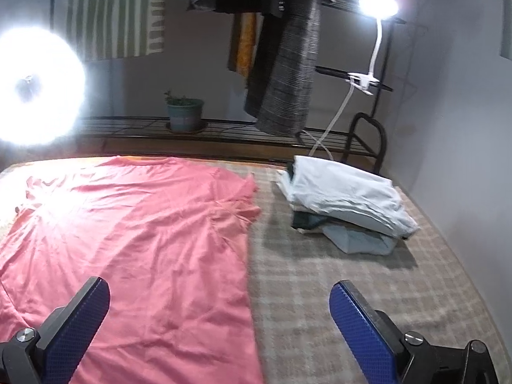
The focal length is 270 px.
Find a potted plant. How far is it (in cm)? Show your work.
Pixel: (184, 110)
Opposite edges: (167, 111), (201, 111)
Apparent span = 201 - 167 = 34 px
Physical span ≈ 13.9 cm
Distance = focal length * physical span / apparent span = 270 * 13.9 / 34 = 110.4 cm
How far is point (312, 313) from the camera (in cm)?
31.0
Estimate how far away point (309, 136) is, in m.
1.171
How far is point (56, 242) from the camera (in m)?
0.375
